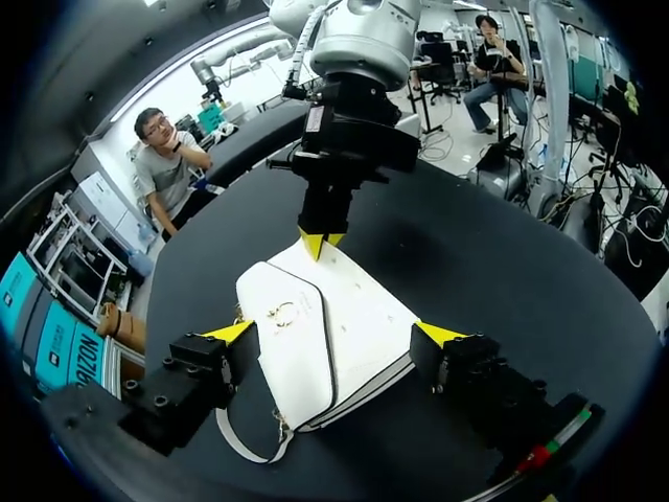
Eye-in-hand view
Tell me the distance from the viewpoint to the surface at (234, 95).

348.9cm

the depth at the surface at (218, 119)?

348.3cm

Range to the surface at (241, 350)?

8.8cm

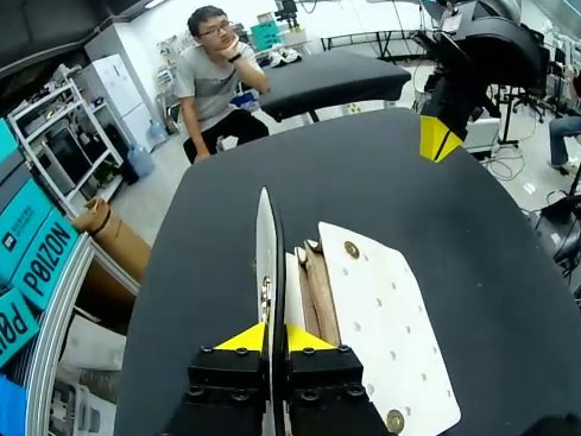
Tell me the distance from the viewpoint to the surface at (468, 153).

42.4cm

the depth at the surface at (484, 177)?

36.7cm

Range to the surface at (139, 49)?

346.3cm

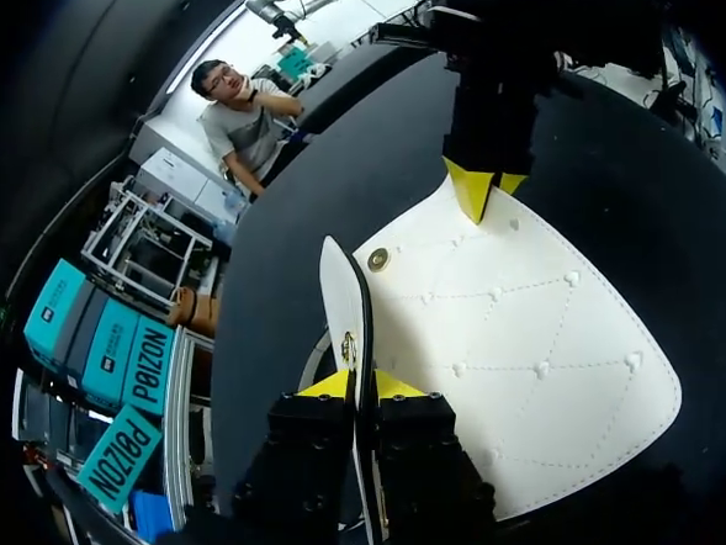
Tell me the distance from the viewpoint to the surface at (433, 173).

24.7cm

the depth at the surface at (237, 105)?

90.1cm

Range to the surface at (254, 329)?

33.2cm

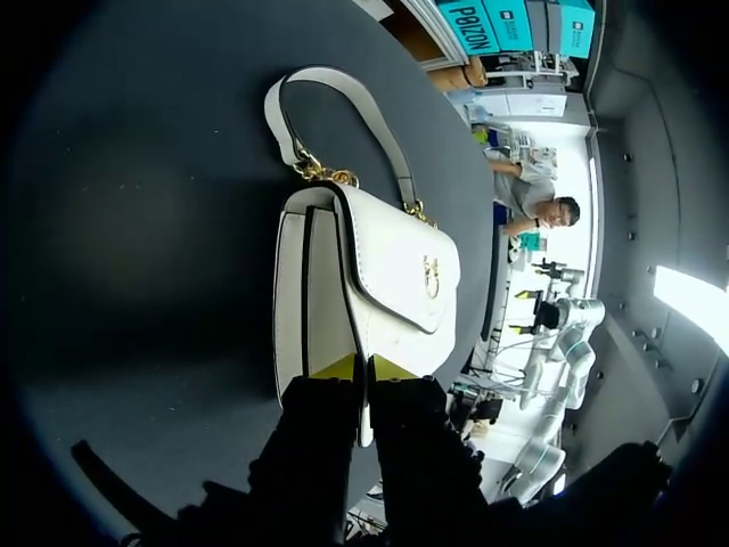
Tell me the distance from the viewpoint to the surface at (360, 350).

10.8cm

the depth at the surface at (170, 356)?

8.6cm

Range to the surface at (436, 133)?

31.6cm

